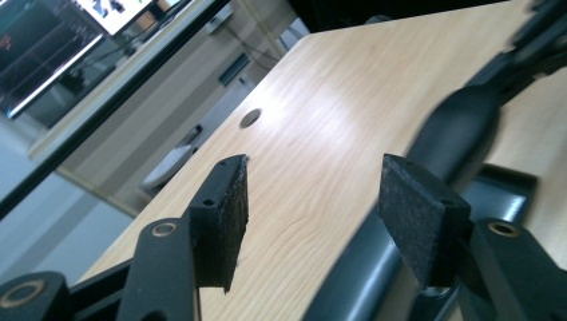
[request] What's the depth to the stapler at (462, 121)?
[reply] 152 millimeters.
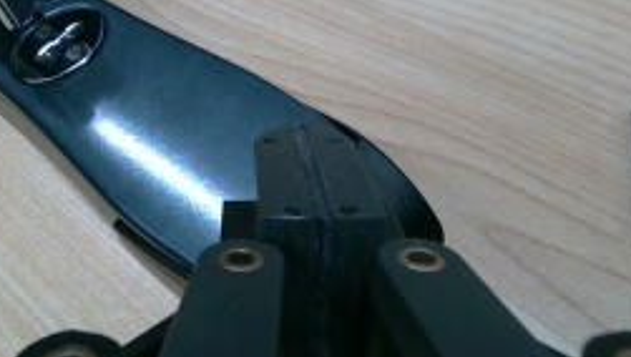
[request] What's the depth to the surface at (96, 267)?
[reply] 127 millimeters.
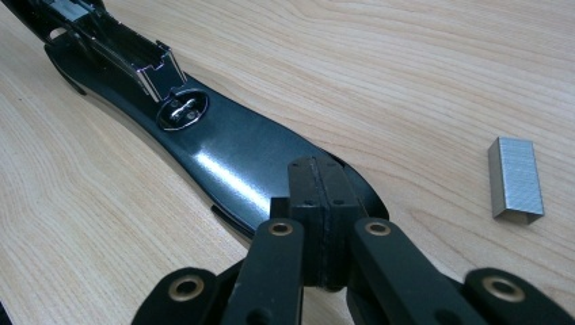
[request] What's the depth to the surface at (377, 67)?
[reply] 172 millimeters.
